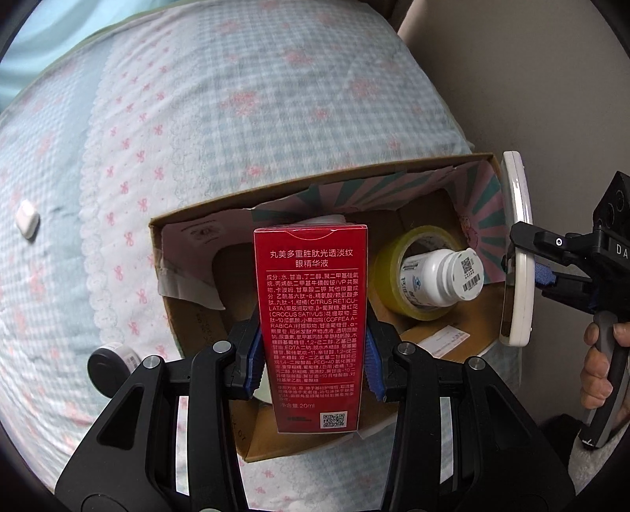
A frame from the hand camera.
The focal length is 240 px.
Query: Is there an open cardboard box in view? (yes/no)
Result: yes
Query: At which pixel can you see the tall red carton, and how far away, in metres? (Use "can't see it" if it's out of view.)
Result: (311, 323), 0.089 meters
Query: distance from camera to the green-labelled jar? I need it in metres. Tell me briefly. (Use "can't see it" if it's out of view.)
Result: can't see it
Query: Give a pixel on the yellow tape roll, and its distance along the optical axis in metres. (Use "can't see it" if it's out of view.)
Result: (388, 275), 0.219 meters
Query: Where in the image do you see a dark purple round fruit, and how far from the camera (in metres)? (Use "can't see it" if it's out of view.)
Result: can't see it
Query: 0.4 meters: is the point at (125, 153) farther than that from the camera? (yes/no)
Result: no
